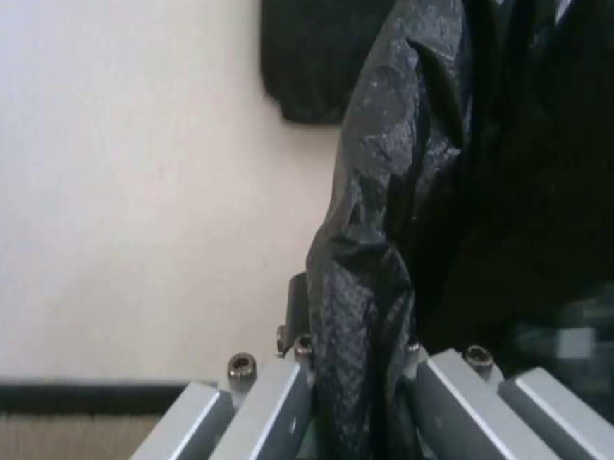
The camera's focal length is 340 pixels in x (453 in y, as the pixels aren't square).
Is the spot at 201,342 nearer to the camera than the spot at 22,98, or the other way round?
That would be the spot at 22,98.
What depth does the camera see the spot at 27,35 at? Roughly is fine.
Roughly 33 cm from the viewpoint.
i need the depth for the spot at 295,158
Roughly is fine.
It's roughly 42 cm from the lens.
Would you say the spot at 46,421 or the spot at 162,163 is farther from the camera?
Farther: the spot at 46,421
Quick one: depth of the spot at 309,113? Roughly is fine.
Depth: 38 cm.
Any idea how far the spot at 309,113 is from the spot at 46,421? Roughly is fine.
approx 53 cm
